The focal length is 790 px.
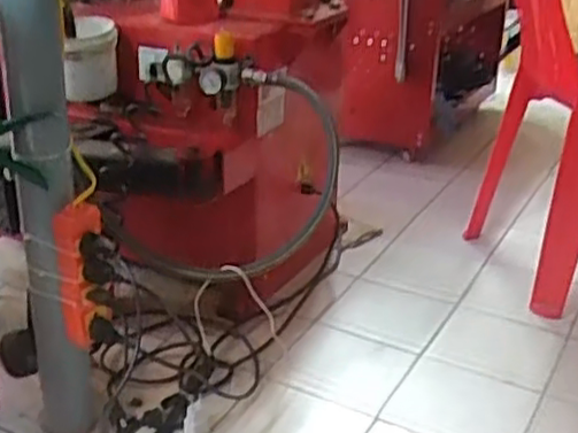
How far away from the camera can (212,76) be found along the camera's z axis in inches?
47.88

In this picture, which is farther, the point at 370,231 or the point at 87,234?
the point at 370,231

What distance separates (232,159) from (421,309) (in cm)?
50.0

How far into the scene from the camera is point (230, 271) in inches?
43.31

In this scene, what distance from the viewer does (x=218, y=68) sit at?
120.9 centimetres

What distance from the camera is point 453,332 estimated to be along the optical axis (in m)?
1.41

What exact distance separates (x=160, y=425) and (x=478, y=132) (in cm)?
146.1

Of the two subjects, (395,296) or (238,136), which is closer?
(238,136)

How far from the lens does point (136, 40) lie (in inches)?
50.88

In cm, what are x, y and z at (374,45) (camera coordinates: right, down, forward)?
(19.9, -40.9, 194.0)

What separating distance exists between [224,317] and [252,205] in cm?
20.8

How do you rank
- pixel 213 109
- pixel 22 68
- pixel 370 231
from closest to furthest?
pixel 22 68 → pixel 213 109 → pixel 370 231

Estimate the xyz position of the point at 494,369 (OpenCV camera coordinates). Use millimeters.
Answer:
(333, 251, 1350)

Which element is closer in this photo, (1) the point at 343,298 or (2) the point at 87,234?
(2) the point at 87,234

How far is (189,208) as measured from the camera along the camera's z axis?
4.286ft

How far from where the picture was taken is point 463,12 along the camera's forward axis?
2.13 metres

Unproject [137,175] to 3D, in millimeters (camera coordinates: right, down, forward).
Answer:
(-235, -64, 1211)

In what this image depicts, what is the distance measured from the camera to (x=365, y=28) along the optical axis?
184.1cm

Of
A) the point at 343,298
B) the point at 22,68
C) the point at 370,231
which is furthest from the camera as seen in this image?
the point at 370,231

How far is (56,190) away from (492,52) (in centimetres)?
167.6

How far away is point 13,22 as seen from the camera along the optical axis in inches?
34.39

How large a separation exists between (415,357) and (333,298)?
0.703 feet

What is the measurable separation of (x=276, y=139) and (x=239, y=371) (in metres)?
0.38
